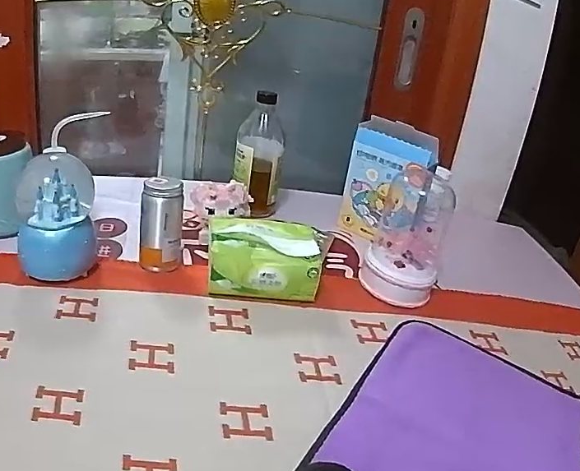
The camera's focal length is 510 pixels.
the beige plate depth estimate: Beige plate not visible.
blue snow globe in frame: Yes.
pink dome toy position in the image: (406, 250)
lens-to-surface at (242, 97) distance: 91 cm.
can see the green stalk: No.
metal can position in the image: (163, 233)
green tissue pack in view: Yes.
